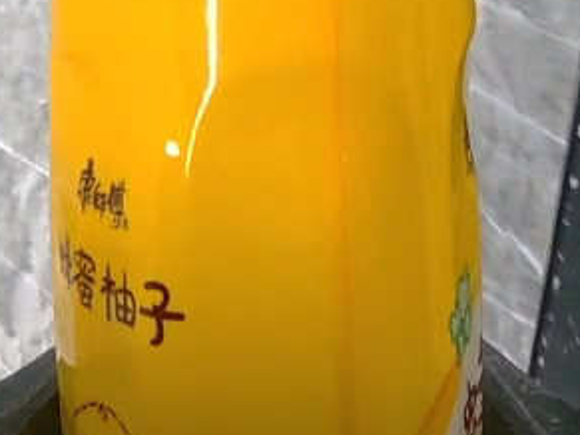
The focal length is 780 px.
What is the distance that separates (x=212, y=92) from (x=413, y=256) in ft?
0.087

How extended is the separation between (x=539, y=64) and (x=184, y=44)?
0.274 m

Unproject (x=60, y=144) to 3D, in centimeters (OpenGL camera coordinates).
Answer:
(-2.5, 0.8, -8.6)

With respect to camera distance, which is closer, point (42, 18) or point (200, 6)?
point (200, 6)

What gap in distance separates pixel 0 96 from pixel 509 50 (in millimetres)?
219

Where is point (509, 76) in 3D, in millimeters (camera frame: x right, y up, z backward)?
(90, 58, -320)

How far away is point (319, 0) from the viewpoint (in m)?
0.073

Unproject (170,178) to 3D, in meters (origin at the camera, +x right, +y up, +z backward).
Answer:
(-0.011, 0.004, -0.076)

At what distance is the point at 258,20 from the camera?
73 mm

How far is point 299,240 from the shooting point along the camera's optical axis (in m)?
0.076

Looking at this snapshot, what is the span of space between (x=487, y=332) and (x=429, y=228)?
0.770ft

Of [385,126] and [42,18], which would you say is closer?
[385,126]

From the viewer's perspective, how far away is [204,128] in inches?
2.92

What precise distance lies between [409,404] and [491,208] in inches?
9.43

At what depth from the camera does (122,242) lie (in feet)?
0.260

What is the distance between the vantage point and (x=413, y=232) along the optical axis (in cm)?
8.0

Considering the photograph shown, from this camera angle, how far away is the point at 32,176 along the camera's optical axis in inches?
13.32

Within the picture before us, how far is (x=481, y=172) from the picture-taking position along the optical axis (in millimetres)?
315

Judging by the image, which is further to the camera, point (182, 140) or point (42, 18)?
point (42, 18)

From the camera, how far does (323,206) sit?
0.076 metres

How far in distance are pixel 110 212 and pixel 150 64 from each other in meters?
0.016
